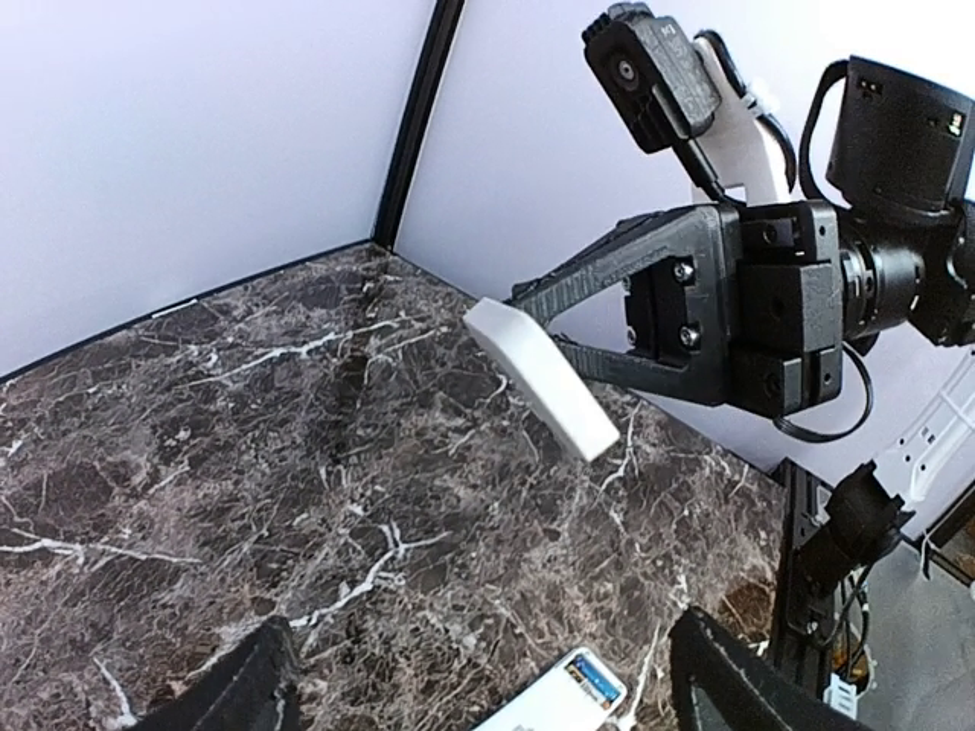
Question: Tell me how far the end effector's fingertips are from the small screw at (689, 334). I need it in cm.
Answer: around 11.4 cm

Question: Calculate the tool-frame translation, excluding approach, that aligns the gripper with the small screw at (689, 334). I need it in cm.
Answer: right 6.6 cm / up 3.2 cm

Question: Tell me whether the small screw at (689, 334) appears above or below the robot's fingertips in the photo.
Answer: above

